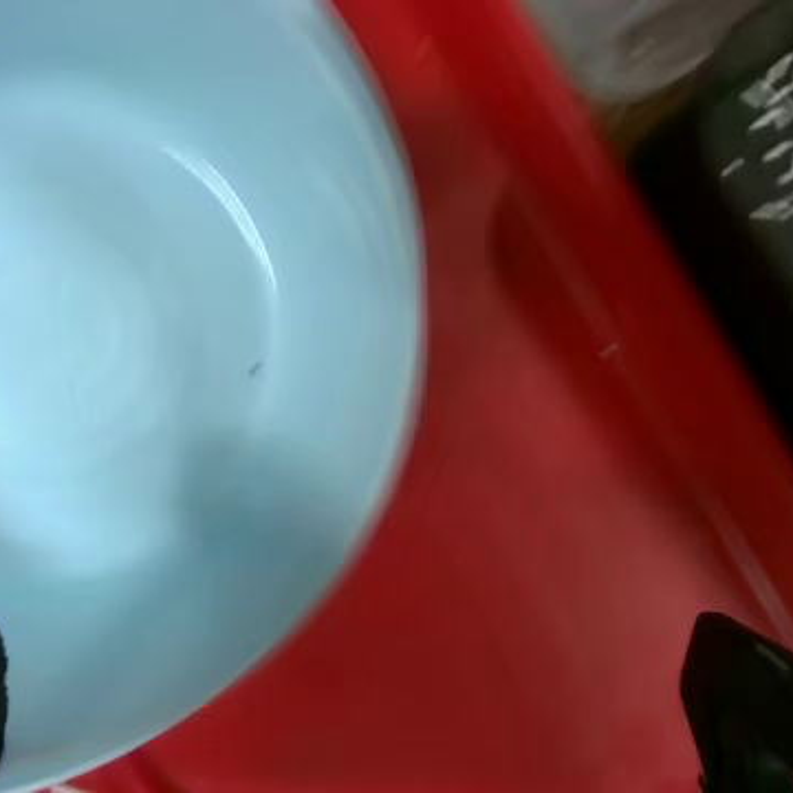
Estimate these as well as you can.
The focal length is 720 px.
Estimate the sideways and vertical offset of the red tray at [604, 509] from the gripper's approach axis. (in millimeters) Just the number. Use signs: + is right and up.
(62, -25)
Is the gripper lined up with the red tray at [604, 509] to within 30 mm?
No
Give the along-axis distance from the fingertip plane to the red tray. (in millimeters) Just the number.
68
